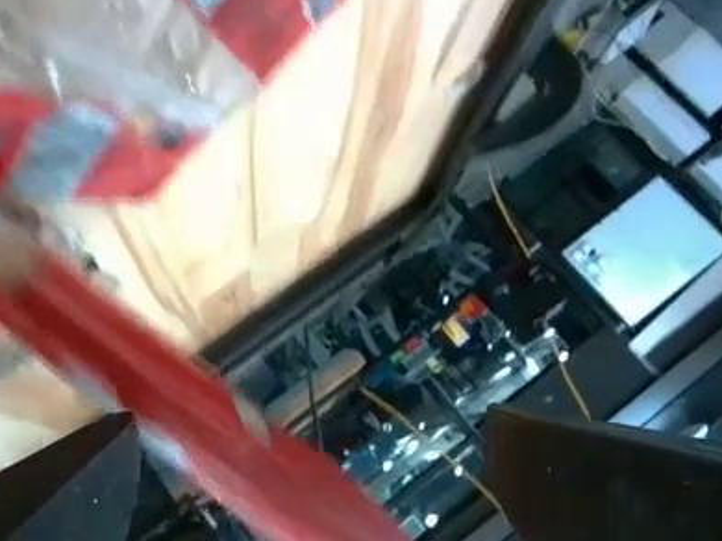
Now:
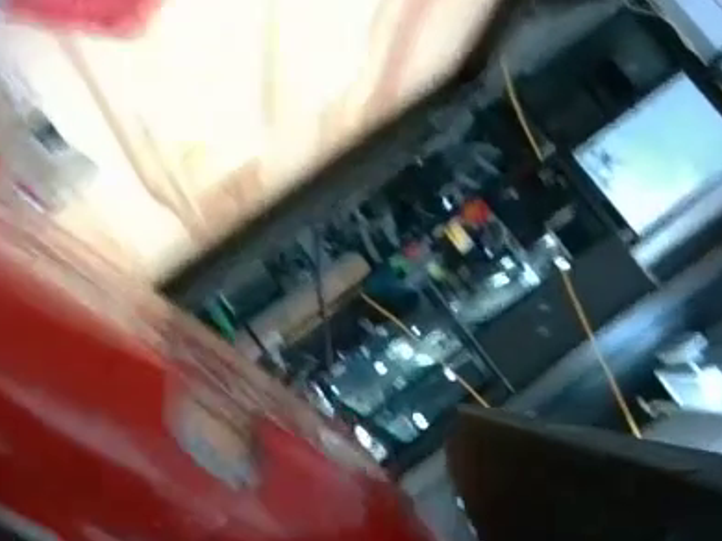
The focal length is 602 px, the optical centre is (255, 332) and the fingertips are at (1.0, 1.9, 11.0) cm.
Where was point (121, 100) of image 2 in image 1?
[141, 239]
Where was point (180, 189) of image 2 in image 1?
[185, 300]
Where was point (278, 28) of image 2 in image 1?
[257, 176]
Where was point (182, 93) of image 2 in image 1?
[185, 228]
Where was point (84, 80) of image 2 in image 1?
[117, 229]
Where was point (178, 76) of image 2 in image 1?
[183, 217]
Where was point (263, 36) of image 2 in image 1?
[246, 182]
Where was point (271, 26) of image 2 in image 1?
[251, 175]
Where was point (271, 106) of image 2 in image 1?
[255, 232]
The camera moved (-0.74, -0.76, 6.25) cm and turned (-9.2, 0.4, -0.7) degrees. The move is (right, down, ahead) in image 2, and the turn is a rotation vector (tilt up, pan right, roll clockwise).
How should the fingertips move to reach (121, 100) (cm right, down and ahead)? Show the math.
Same point in image 1: (141, 239)
Lens distortion: small
With the camera's turn undone = (141, 239) rotated by (9.2, -0.4, 0.7) degrees = (134, 135)
Parallax in y = 135 − 100 = 35 px
Pixels from centre = 135 − 332 = -197 px
Depth = (focal length × move down − pixels from centre × move ahead) ÷ parallax = (602 × (-0.76) − (-197) × 6.25) ÷ 35 = (-457.52 − (-1231.25)) ÷ 35 = 773.73 ÷ 35 = 22.1 cm
Right of the camera = (x − centre x) × depth ÷ focal length = (121 − 255) × 22.1 ÷ 602 = -4.9 cm
Down from the camera = (y − centre y) × depth ÷ focal length = (100 − 332) × 22.1 ÷ 602 = -8.5 cm
From the fingertips = (right, down, depth) − fingertips = (-4.9, -8.5, 22.1) − (1.0, 1.9, 11.0) = (-5.9, -10.4, 11.1) cm
Is that point where the fingertips would close? no
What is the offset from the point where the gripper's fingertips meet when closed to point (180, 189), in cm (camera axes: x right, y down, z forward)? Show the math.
Same point in image 1: (185, 300)
Lens distortion: small, but the point shifts too little to triangulate reliably
Depth ≈ 32.6 cm
Right of the camera = (x − centre x) × depth ÷ focal length = (180 − 255) × 32.6 ÷ 602 = -4.1 cm
Down from the camera = (y − centre y) × depth ÷ focal length = (189 − 332) × 32.6 ÷ 602 = -7.7 cm
From the fingertips = (right, down, depth) − fingertips = (-4.1, -7.7, 32.6) − (1.0, 1.9, 11.0) = (-5.1, -9.6, 21.6) cm
Is that point where the fingertips would close? no
